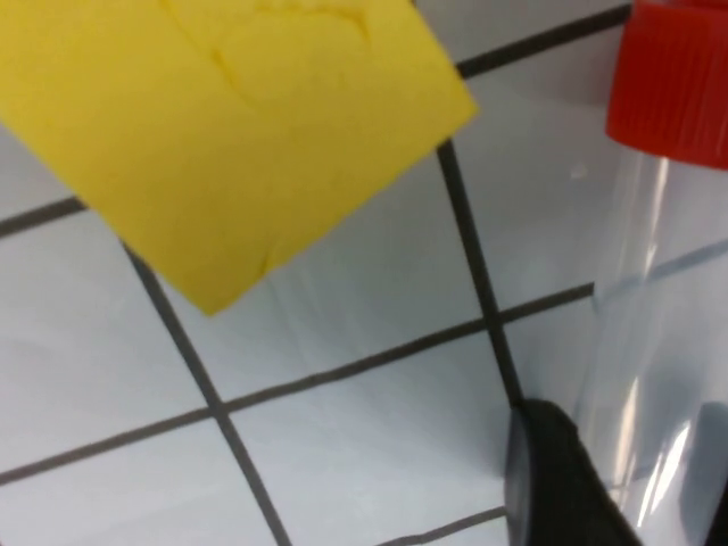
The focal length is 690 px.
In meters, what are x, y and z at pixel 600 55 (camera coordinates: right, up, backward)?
(0.034, 0.032, -0.101)

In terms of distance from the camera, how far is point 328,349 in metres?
0.115

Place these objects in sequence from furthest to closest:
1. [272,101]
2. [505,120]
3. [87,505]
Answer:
[87,505], [505,120], [272,101]

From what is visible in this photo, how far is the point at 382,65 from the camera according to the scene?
0.069m

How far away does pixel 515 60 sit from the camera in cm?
9.9

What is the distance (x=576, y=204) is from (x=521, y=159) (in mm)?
13

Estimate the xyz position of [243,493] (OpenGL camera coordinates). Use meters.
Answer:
(-0.022, -0.038, -0.125)

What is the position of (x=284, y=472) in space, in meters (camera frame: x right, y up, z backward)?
(-0.015, -0.035, -0.124)

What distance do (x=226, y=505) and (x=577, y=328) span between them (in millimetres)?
70

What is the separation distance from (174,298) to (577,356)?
0.068 metres

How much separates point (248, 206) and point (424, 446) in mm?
69

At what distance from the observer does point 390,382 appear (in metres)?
0.119

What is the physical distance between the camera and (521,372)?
0.121 meters

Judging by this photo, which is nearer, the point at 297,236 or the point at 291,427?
the point at 297,236

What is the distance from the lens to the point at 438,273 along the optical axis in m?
0.109

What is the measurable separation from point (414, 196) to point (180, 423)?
5.5cm

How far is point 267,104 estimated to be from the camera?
0.068m

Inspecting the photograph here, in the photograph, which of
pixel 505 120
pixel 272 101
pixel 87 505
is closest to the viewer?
pixel 272 101

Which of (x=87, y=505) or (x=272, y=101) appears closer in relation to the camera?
(x=272, y=101)

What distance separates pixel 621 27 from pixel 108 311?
8.7 centimetres

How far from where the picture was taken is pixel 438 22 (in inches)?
3.79

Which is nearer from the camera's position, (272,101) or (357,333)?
(272,101)

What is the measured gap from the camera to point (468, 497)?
0.130 meters
